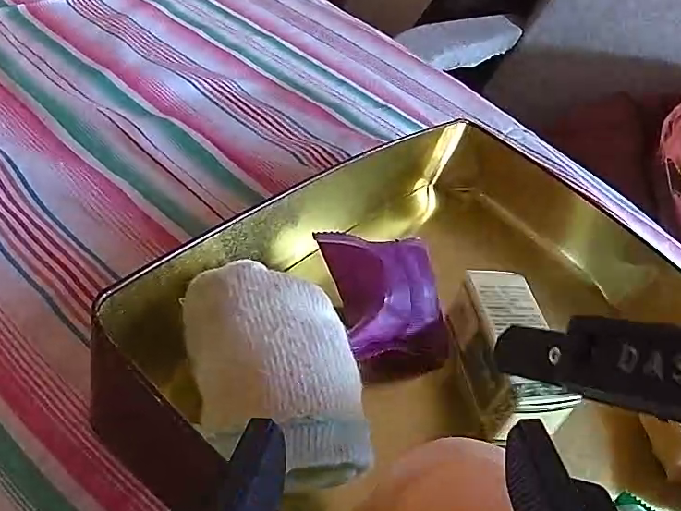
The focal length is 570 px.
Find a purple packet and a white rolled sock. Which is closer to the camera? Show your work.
Purple packet: at (389, 300), depth ≈ 22.3 cm
White rolled sock: at (269, 346), depth ≈ 16.3 cm
Depths: 16.3 < 22.3
Closer: white rolled sock
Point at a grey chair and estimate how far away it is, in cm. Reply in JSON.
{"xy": [646, 3], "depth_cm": 86.1}
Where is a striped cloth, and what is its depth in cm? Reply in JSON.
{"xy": [36, 95], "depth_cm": 26.3}
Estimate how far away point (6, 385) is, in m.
0.15
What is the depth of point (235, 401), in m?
0.15
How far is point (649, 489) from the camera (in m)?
0.25
